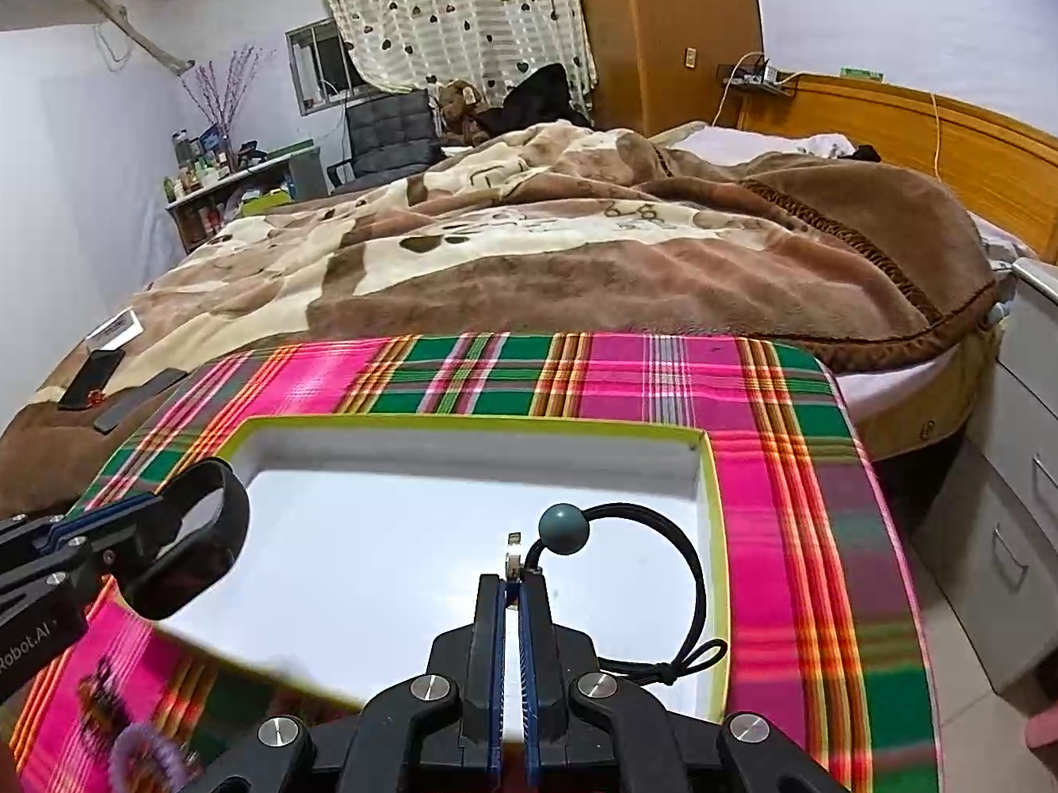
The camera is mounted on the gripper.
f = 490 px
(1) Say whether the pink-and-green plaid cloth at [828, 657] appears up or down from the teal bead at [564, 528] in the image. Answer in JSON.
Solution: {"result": "down"}
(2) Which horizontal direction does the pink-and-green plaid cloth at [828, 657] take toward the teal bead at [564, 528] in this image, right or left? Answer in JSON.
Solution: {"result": "left"}
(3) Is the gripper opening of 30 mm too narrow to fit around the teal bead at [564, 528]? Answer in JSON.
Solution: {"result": false}
